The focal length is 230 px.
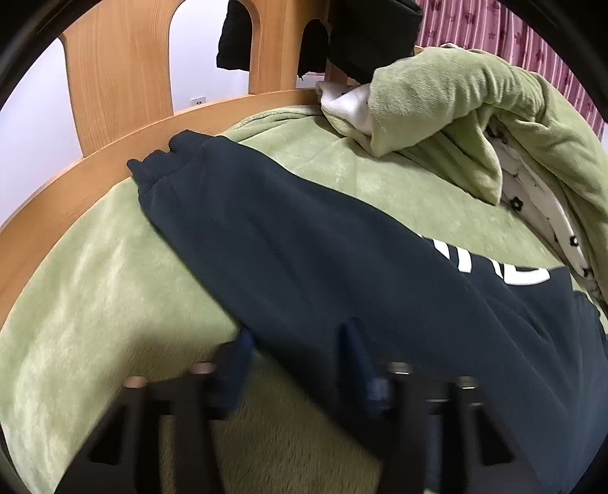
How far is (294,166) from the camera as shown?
0.742 ft

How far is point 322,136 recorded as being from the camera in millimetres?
295

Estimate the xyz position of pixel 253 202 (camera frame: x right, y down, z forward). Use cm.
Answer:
(-3.1, -4.1, 14.8)

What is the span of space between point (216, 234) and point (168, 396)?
0.10 m

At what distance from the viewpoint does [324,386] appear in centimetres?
9.8

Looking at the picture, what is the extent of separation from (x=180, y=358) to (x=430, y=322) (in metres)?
0.13

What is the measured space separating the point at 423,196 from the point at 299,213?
0.17 metres

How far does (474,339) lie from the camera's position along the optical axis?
97 mm

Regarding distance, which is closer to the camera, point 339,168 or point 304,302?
point 304,302

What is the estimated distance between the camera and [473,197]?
0.27 metres

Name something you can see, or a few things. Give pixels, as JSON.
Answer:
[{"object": "green blanket", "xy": [94, 304]}]

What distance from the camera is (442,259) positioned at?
12.1cm

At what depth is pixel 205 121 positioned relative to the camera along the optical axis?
23.1 centimetres

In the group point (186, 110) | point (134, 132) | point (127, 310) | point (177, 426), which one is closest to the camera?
point (177, 426)

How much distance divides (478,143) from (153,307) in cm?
38.6

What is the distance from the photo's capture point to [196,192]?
0.16 metres

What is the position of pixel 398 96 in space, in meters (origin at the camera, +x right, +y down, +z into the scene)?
(0.107, -0.183, 0.189)

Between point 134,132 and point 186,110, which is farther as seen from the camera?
point 186,110
